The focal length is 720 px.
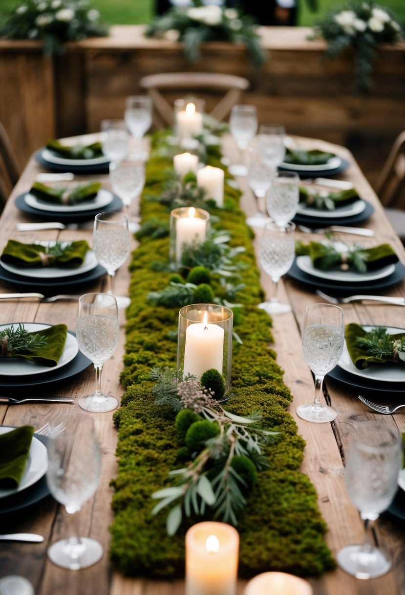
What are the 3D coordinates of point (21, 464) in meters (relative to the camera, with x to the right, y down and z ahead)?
(-0.26, 0.24, 1.03)

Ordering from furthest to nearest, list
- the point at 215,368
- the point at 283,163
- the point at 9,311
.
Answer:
the point at 283,163 > the point at 9,311 > the point at 215,368

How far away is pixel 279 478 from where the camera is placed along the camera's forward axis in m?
1.07

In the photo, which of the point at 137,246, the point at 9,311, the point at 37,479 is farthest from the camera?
the point at 137,246

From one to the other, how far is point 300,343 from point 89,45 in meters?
3.30

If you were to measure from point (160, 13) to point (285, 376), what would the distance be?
14.0 feet

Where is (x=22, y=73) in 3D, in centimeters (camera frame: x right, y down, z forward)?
(-108, -135, 435)

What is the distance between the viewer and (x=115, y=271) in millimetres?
1909

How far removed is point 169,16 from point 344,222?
110 inches

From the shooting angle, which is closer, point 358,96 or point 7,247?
point 7,247

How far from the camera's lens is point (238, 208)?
2.34 meters

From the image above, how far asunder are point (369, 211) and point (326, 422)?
4.00ft

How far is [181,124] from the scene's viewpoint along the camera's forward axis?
2844 mm

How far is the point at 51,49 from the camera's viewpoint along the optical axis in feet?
13.8

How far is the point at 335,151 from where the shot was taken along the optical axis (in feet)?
10.0

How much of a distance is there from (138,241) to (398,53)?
3064 mm

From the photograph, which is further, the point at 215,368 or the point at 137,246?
the point at 137,246

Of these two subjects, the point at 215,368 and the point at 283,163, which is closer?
the point at 215,368

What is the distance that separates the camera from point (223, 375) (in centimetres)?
126

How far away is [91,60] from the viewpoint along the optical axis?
14.3 ft

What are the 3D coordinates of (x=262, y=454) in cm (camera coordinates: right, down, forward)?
(9, 24, 112)

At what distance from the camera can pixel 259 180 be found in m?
2.21

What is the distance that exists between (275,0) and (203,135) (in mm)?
2789
